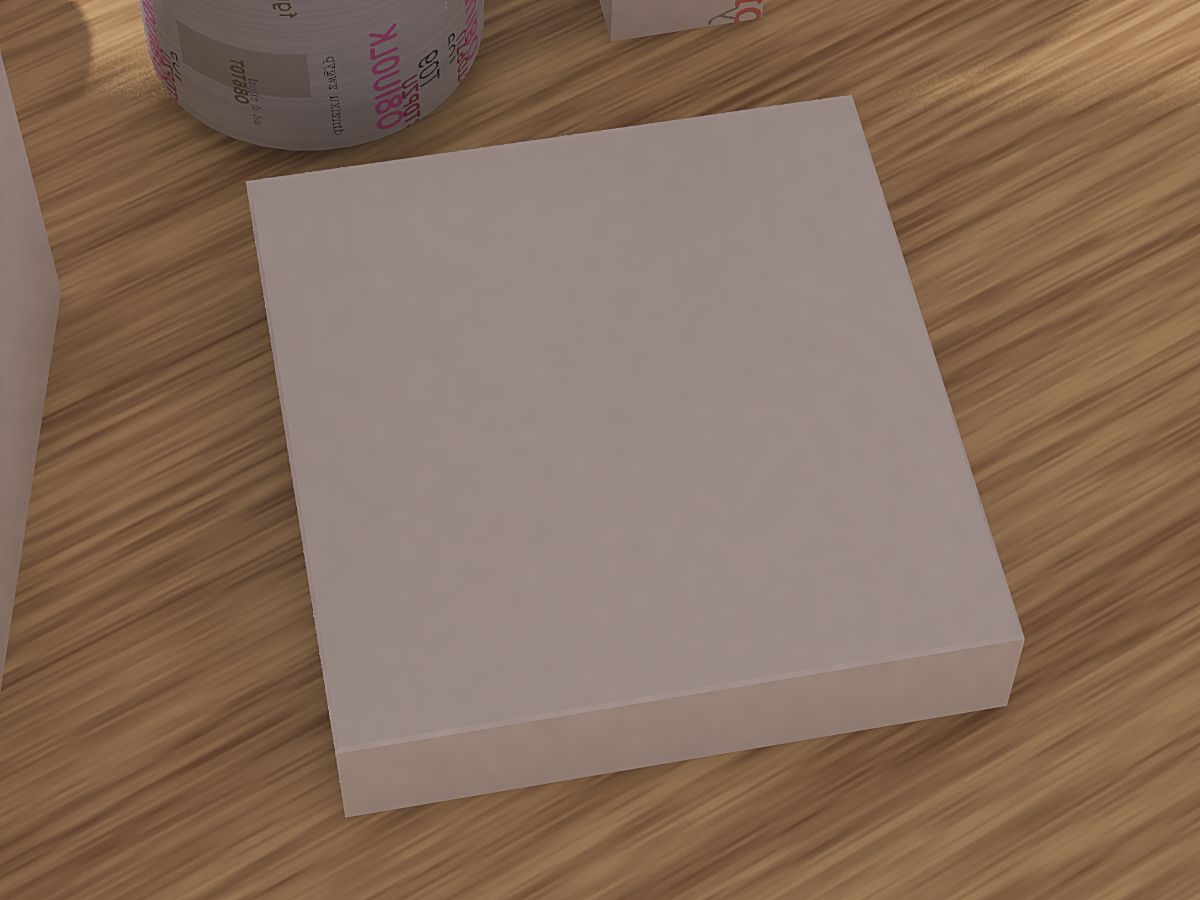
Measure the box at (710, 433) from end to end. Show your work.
Physical size ≈ 13.1 cm
Endpoints: (295, 499), (947, 397)
Size in the image = √((947 - 295)² + (499 - 397)²) = 660 px
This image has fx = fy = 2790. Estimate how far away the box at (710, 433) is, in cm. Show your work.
Distance from the camera = focal length × physical size / size in the image = 2790 × 13.1 / 660 = 55.4 cm
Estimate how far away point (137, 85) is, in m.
0.639
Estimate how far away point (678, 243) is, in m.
0.579
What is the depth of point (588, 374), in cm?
56.0
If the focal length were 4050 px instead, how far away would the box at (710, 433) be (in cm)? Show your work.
Distance from the camera = focal length × physical size / size in the image = 4050 × 13.1 / 660 = 80.4 cm
